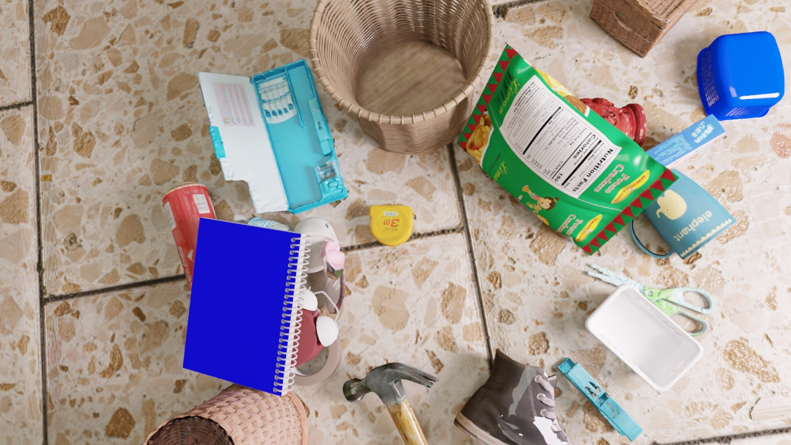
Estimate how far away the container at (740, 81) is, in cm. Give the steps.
Edge pixels: (741, 33), (741, 118)
Real size across the line of sight ≈ 11.9 cm
Size in the image = 118 − 33 = 85 px
Focal length ≈ 570 px
Distance from the camera = focal length × real size / size in the image = 570 × 11.9 / 85 = 79.8 cm
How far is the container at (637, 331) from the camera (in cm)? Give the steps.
Edge pixels: (603, 301), (685, 373)
Real size across the line of sight ≈ 14.4 cm
Size in the image = √((685 − 603)² + (373 − 301)²) = 109 px
Distance from the camera = focal length × real size / size in the image = 570 × 14.4 / 109 = 75.3 cm
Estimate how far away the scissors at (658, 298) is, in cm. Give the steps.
Edge pixels: (587, 264), (704, 332)
Real size across the line of sight ≈ 18.5 cm
Size in the image = √((704 − 587)² + (332 − 264)²) = 135 px
Distance from the camera = focal length × real size / size in the image = 570 × 18.5 / 135 = 78.1 cm
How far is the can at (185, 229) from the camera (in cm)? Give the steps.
Edge pixels: (163, 197), (190, 286)
Real size across the line of sight ≈ 13.8 cm
Size in the image = √((190 − 163)² + (286 − 197)²) = 93 px
Distance from the camera = focal length × real size / size in the image = 570 × 13.8 / 93 = 84.6 cm
